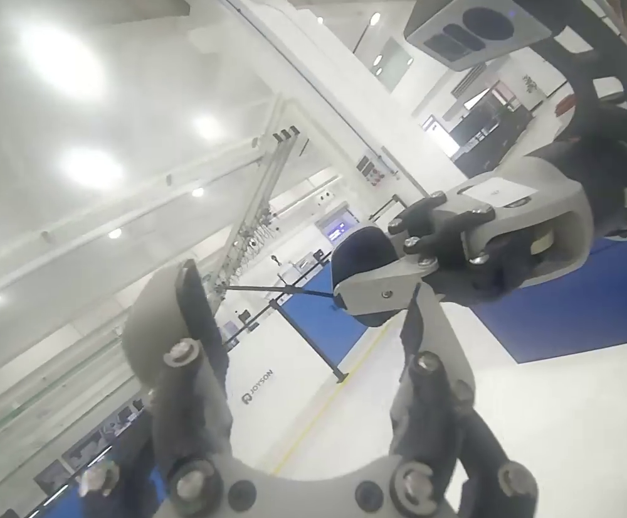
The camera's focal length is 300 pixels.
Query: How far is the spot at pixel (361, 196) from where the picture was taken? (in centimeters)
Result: 513.8 cm
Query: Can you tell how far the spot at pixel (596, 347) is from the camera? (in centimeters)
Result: 49.1 cm
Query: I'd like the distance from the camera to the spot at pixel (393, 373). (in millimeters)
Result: 2549 mm
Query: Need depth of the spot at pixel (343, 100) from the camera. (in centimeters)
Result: 452.8 cm
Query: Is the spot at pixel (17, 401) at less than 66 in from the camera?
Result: nope
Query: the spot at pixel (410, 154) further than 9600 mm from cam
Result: nope
